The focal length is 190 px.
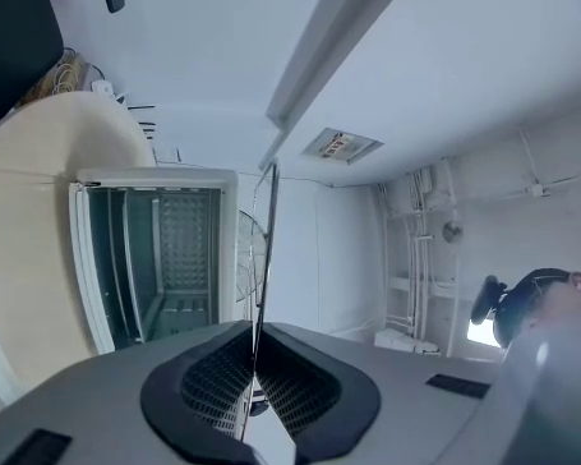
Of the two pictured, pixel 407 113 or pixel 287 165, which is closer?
pixel 407 113

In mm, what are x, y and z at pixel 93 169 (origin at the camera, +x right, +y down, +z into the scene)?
(-277, -90, 180)

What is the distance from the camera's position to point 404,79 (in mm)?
774

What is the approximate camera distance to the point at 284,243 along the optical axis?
2.005 metres

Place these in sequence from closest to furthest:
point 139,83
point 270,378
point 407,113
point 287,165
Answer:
point 270,378, point 139,83, point 407,113, point 287,165

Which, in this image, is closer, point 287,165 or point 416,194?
point 287,165

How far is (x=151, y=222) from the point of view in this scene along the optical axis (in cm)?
42.3

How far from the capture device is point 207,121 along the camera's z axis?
3.841ft

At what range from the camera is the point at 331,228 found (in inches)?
89.35

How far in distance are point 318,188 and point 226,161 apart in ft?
3.576

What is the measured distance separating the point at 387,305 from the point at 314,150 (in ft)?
7.179

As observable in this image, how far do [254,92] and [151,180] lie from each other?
1114mm

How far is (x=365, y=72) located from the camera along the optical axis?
74.4 centimetres

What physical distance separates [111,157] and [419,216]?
257.2 cm

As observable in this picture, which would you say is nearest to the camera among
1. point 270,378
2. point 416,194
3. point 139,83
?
point 270,378

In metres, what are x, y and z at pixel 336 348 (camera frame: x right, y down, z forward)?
(0.022, 0.051, 0.079)

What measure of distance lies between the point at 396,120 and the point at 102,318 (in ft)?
5.449

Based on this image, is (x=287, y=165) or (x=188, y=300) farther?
(x=287, y=165)

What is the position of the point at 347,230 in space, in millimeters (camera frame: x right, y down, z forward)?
(703, -21, 2361)

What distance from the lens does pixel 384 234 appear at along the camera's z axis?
2488mm

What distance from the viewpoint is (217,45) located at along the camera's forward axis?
638mm

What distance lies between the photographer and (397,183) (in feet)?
7.496

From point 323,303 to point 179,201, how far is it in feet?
6.676
